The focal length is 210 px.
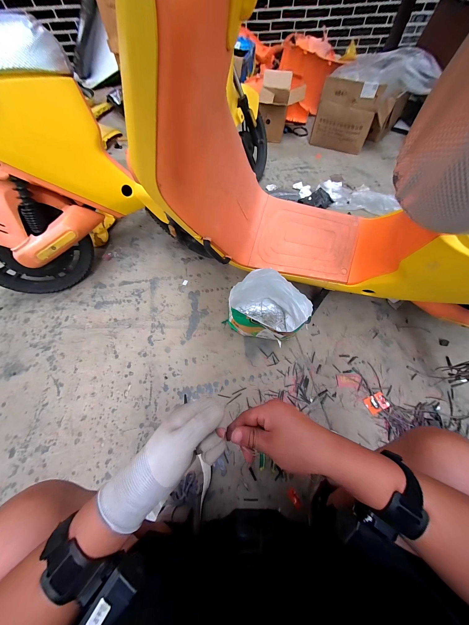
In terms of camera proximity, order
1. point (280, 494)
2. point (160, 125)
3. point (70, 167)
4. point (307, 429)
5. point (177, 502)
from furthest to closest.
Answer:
point (70, 167) → point (280, 494) → point (177, 502) → point (160, 125) → point (307, 429)

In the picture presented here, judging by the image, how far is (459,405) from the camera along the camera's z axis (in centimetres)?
75.2

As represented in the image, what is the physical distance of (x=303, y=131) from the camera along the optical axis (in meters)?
1.66

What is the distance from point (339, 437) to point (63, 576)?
0.997 ft

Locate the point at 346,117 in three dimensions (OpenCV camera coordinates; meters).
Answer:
(0.707, -1.227, 1.342)

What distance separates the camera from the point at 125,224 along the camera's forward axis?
1.18 m

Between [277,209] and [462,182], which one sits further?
[277,209]

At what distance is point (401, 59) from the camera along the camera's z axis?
1.09m

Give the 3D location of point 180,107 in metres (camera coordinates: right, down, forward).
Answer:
(-0.067, -0.252, 0.262)

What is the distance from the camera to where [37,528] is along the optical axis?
0.26 metres

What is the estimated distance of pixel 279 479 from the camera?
658 millimetres

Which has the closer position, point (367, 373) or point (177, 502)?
point (177, 502)

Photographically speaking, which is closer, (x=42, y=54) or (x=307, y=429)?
(x=307, y=429)

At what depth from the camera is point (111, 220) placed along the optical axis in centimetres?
113.0

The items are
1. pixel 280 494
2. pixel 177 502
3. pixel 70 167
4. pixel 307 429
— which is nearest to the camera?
pixel 307 429

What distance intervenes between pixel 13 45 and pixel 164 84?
727 millimetres

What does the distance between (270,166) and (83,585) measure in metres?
1.74

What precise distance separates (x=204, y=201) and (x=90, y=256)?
75.7cm

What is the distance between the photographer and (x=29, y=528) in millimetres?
259

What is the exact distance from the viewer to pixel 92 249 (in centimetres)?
94.7

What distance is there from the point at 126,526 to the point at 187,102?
1.597ft

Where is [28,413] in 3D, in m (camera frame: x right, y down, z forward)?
(-0.714, 0.348, 0.739)

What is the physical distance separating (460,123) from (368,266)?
42.4 cm
